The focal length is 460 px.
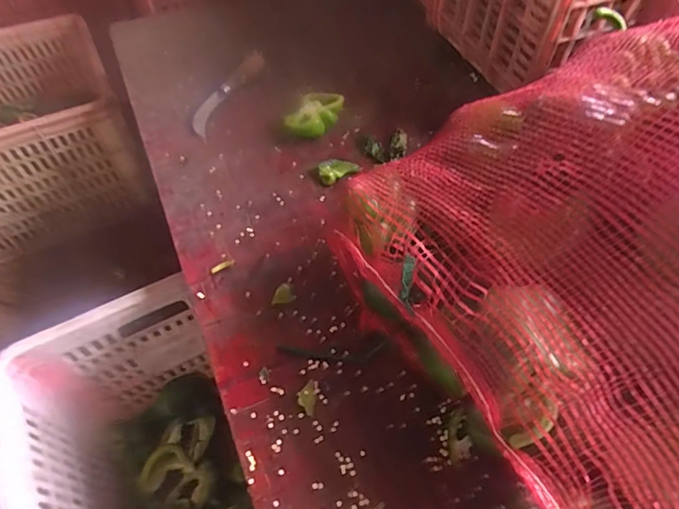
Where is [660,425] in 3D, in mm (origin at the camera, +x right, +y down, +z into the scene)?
(192, 102, 271)

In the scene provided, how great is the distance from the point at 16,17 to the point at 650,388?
8.477 feet

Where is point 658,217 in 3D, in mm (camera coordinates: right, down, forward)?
(187, -21, 266)

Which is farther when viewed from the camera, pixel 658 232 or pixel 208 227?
pixel 208 227

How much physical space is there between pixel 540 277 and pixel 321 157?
0.408 metres

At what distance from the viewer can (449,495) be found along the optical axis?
38.9 centimetres

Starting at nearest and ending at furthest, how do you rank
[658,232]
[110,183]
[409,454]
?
[658,232] < [409,454] < [110,183]

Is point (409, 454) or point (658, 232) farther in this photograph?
point (409, 454)

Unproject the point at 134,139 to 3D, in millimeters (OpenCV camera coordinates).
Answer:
(-464, -259, 1049)

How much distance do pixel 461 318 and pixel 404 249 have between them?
0.235 ft

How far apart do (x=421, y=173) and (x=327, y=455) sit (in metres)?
0.261

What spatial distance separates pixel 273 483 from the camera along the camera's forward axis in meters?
0.397

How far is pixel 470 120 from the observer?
399 mm

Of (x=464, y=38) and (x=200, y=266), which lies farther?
(x=464, y=38)

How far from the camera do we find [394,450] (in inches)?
16.20

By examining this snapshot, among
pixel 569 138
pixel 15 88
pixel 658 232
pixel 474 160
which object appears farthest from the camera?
pixel 15 88

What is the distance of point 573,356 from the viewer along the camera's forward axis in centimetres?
28.3

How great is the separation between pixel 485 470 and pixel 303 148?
46.5 cm

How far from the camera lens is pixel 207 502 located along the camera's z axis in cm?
66.3

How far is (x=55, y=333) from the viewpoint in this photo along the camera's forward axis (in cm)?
58.2

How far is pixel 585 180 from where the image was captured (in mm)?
296

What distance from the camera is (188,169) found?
0.657m

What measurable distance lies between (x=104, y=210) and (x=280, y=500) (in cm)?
98.6
